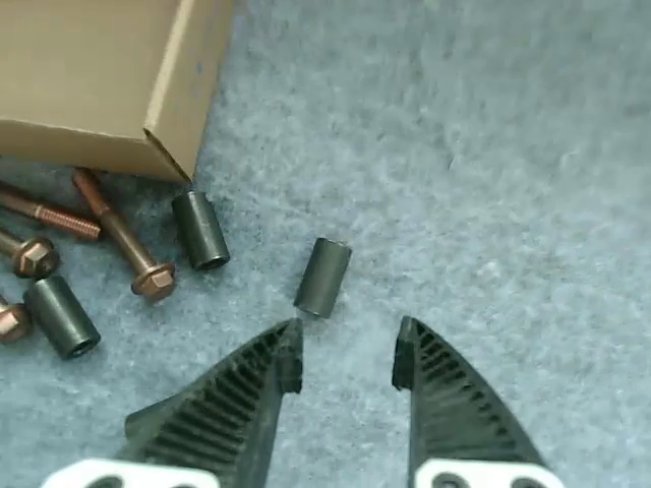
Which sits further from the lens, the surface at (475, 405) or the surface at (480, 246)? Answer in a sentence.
Of the surface at (480, 246) and the surface at (475, 405), the more remote from the camera is the surface at (480, 246).

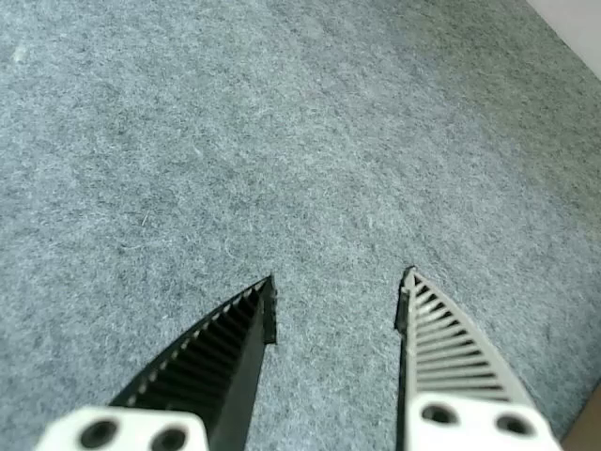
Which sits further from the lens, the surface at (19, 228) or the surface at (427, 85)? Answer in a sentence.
Of the surface at (427, 85) and the surface at (19, 228), the more remote from the camera is the surface at (427, 85).

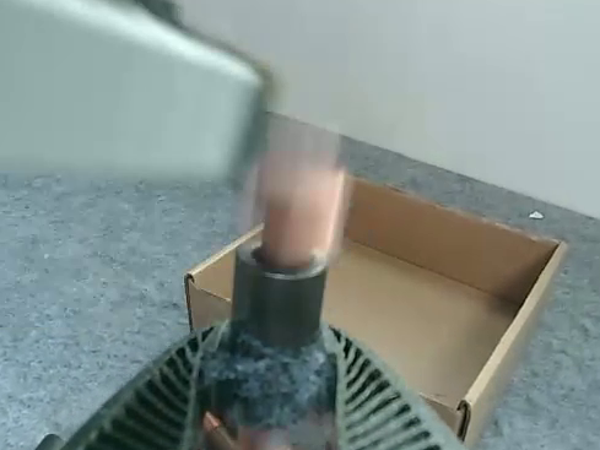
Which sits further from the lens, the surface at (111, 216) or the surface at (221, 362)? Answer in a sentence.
Of the surface at (221, 362) and the surface at (111, 216), the more remote from the camera is the surface at (111, 216).

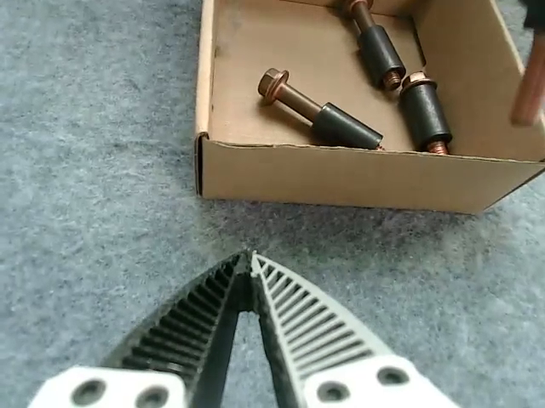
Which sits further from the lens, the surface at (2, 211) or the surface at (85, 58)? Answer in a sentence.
Of the surface at (85, 58) and the surface at (2, 211), the more remote from the camera is the surface at (85, 58).

